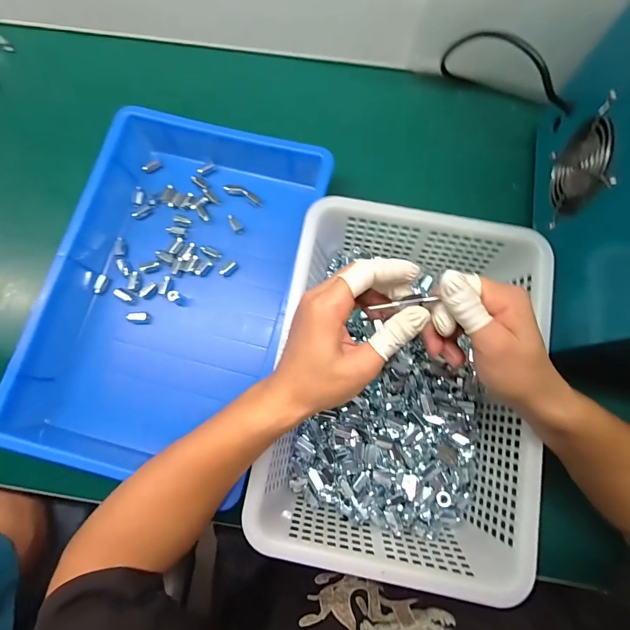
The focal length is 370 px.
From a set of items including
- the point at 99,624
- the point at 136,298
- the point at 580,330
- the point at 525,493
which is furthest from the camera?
the point at 136,298

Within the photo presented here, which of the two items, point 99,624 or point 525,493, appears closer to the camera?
point 99,624

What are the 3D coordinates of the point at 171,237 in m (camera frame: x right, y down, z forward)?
(-0.168, -0.090, 0.434)

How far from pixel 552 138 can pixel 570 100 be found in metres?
0.04

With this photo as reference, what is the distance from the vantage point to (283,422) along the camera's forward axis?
260 mm

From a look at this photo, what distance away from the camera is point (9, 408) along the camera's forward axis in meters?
0.35

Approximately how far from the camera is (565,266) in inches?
14.46

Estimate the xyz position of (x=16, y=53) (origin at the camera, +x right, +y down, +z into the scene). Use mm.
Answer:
(-406, -355, 504)

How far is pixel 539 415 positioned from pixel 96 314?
440 millimetres

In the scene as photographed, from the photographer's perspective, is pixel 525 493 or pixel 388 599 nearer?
pixel 525 493

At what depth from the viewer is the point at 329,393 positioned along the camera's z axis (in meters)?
0.25

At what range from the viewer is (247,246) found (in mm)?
434

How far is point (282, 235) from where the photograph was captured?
42.9 cm

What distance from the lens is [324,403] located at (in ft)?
0.85

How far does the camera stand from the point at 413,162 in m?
0.54

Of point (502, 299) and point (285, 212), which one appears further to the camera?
point (285, 212)

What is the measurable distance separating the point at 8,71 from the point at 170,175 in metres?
0.29

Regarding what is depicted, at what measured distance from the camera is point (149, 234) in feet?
1.43

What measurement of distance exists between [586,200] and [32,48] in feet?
2.33

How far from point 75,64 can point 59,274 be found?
379mm

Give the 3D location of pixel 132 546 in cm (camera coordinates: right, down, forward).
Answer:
(-12.8, 16.2, 25.9)

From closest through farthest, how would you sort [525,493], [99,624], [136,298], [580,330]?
[99,624]
[525,493]
[580,330]
[136,298]

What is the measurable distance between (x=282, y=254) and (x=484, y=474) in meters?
0.31
